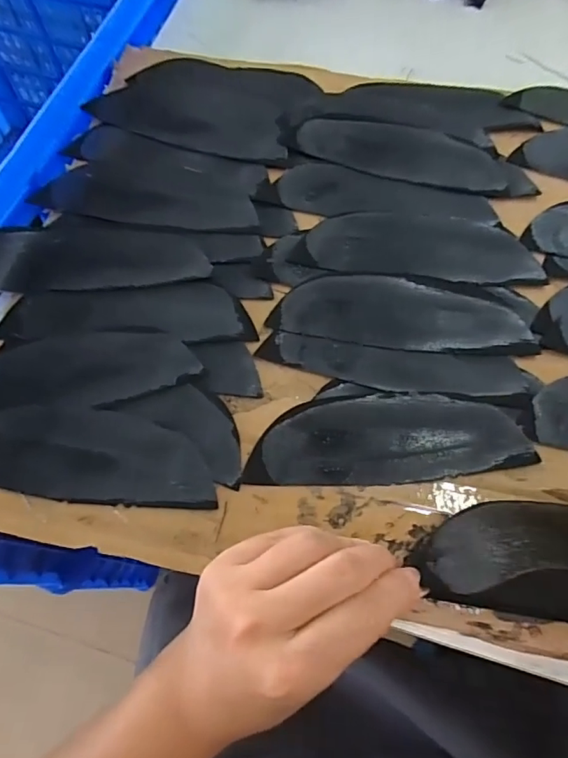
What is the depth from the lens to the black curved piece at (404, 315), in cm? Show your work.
Edges: (273, 313), (539, 347)
True size across the line of sight ≈ 15.5 cm
Size in pixels = √((539 − 273)² + (347 − 313)²) = 268 px
Focal length ≈ 500 px
Depth = focal length × true size ÷ size in pixels = 500 × 15.5 ÷ 268 = 28.9 cm
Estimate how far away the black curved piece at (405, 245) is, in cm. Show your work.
Edges: (295, 256), (546, 279)
True size across the line of sight ≈ 15.4 cm
Size in pixels = √((546 − 295)² + (279 − 256)²) = 252 px
Depth = focal length × true size ÷ size in pixels = 500 × 15.4 ÷ 252 = 30.6 cm
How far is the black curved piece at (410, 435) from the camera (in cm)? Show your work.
Edges: (248, 457), (539, 457)
True size across the line of sight ≈ 15.4 cm
Size in pixels = 539 − 248 = 291 px
Depth = focal length × true size ÷ size in pixels = 500 × 15.4 ÷ 291 = 26.5 cm
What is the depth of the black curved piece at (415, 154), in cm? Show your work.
Edges: (296, 137), (534, 185)
True size across the line of sight ≈ 16.1 cm
Size in pixels = √((534 − 296)² + (185 − 137)²) = 243 px
Depth = focal length × true size ÷ size in pixels = 500 × 16.1 ÷ 243 = 33.1 cm
